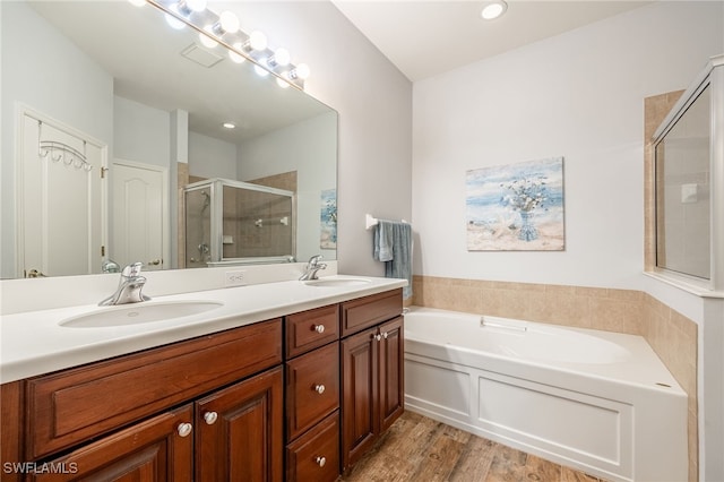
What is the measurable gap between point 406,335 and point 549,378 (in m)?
0.86

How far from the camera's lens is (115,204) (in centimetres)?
110

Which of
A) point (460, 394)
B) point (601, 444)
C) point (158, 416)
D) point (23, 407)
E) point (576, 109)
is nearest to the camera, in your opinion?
point (23, 407)

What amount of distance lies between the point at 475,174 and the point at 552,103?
73cm

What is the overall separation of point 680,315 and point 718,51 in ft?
5.36

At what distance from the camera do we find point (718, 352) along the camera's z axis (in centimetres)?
112

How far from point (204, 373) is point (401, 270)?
185cm

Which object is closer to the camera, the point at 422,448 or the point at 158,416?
the point at 158,416

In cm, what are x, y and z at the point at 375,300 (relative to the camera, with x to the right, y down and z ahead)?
(6, 29, 150)

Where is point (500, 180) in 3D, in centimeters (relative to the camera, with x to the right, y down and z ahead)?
(113, -49, 248)

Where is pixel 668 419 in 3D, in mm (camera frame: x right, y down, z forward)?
(1303, 759, 1303)

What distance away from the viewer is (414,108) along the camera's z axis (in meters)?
2.95

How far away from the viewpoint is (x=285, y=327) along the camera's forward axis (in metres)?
1.03

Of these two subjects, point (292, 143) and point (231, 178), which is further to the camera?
point (292, 143)

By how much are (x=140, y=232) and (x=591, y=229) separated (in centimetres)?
266

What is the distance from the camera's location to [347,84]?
2.17 meters

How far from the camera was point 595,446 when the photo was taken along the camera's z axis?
4.78 feet

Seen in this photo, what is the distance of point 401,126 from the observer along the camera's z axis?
2.76 m

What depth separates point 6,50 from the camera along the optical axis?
862 millimetres

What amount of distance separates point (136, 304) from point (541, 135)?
8.87 feet

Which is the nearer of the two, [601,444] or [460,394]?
[601,444]

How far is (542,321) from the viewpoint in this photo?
2320 millimetres

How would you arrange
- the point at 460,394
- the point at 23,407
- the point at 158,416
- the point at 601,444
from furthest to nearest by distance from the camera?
the point at 460,394
the point at 601,444
the point at 158,416
the point at 23,407
